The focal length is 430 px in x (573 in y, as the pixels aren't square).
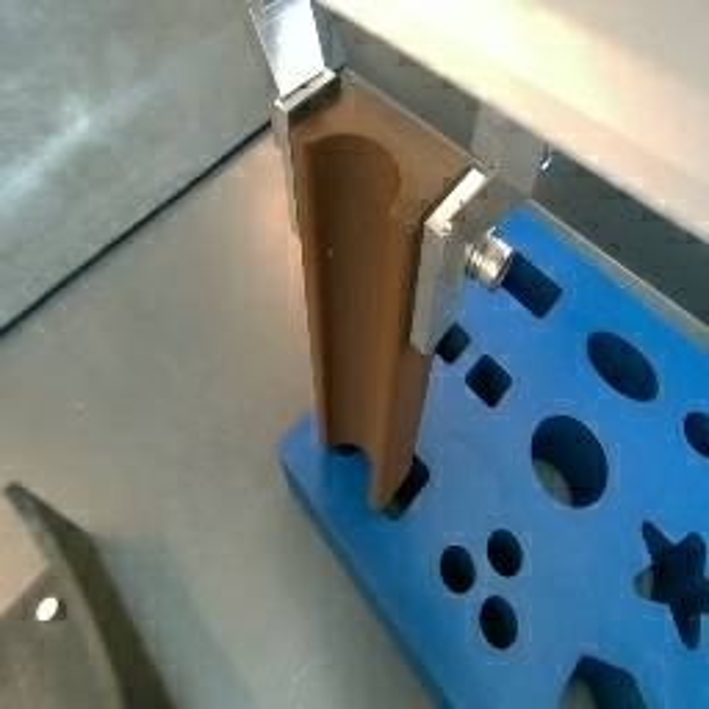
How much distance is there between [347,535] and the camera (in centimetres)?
23.7

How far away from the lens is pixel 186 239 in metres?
0.404

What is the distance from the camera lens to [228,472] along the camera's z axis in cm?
30.7

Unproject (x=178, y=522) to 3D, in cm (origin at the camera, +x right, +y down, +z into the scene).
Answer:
(-11.5, 8.6, 29.3)

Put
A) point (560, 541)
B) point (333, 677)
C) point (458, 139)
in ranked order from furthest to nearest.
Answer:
1. point (458, 139)
2. point (333, 677)
3. point (560, 541)

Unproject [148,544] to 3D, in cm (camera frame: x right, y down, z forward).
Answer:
(-13.3, 9.6, 28.8)

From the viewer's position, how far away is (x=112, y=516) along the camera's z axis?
0.296 m

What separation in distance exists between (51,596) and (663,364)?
0.408m

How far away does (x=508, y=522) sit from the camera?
23.7cm

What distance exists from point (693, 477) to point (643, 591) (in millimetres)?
60

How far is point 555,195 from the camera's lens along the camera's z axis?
0.392 metres

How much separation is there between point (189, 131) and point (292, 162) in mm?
352

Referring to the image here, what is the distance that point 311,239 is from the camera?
0.479ft

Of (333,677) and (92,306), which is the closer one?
(333,677)

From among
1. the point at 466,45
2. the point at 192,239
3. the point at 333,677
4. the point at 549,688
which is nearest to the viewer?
the point at 466,45

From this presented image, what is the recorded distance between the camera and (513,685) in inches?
8.08

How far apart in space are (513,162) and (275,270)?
12.04 inches

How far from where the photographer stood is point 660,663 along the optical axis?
20.7cm

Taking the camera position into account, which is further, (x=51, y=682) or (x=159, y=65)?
(x=159, y=65)

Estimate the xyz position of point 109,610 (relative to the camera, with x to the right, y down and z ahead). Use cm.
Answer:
(-13.6, 11.0, 24.5)

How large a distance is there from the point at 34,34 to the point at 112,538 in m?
0.334

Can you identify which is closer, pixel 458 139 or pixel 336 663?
pixel 336 663

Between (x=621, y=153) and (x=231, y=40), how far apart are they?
0.468 meters
